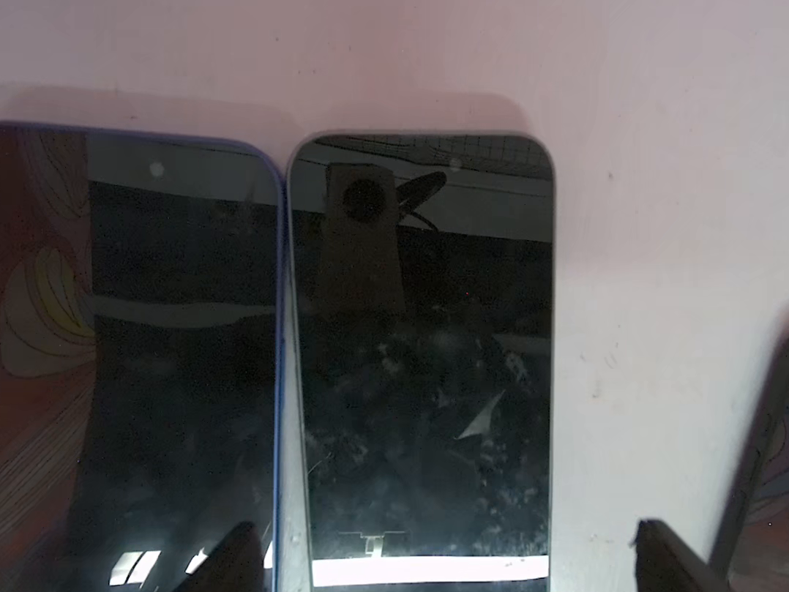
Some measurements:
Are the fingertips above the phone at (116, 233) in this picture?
no
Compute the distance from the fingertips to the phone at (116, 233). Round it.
roughly 4 inches
